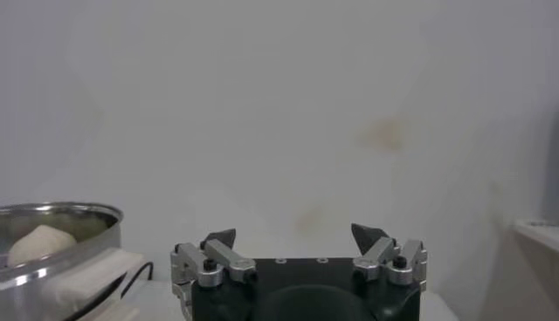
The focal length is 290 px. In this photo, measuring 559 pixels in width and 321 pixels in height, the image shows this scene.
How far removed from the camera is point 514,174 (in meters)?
0.55

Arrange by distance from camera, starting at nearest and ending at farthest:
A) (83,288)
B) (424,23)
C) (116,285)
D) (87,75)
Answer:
(83,288) → (116,285) → (424,23) → (87,75)

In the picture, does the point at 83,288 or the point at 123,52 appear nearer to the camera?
the point at 83,288

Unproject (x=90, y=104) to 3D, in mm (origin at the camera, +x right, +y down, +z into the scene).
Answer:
(-391, -126, 583)

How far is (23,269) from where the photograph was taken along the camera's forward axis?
247mm

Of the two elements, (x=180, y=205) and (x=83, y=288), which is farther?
(x=180, y=205)

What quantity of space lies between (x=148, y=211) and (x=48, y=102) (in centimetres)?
30.7

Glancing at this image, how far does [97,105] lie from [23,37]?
19.8 centimetres

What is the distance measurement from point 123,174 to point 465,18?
73.3 centimetres

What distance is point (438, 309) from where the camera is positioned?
0.53 meters

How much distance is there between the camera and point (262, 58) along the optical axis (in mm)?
542

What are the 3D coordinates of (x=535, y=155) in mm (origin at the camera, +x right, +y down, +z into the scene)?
(480, -19, 537)

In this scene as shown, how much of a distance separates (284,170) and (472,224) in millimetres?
389

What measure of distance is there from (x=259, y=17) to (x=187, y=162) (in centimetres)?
31.3

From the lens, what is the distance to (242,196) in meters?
0.59

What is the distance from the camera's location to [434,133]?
0.54 meters

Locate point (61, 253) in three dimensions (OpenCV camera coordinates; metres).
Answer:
(-0.212, 0.084, 0.274)

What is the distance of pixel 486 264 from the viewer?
57.8 centimetres

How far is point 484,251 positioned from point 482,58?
1.229 ft

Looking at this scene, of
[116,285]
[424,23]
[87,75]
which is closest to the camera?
[116,285]

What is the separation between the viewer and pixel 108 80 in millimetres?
571

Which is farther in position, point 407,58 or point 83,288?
point 407,58

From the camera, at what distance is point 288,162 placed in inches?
22.47
